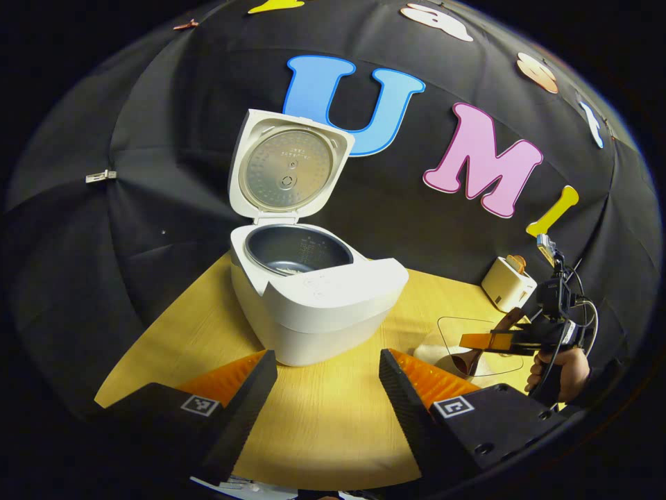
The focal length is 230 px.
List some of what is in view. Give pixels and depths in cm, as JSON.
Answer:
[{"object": "yellow wooden table", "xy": [317, 424], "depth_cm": 21.3}, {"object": "white rice cooker", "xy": [317, 305], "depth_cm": 22.3}]

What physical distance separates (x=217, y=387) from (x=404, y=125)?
0.60m

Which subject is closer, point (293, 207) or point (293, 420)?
point (293, 420)

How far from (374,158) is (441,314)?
50.9cm

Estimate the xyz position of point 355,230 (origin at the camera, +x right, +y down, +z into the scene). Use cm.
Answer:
(6.7, -6.7, 65.5)

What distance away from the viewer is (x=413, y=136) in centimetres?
45.6

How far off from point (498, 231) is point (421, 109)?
1.666ft

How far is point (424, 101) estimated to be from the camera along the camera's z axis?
0.39 m

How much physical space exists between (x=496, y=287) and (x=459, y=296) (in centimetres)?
19.1

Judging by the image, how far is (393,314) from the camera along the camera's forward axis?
510mm

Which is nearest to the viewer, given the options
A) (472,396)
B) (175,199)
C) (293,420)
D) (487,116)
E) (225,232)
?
(472,396)

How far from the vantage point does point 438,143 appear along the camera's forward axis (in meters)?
0.46

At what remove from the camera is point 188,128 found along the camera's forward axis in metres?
0.43

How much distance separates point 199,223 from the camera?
2.044ft

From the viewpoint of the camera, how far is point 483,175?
0.48 m

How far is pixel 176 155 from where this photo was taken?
18.70 inches

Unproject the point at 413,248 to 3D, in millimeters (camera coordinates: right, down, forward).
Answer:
(258, -7, 683)

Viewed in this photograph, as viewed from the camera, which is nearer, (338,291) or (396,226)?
(338,291)
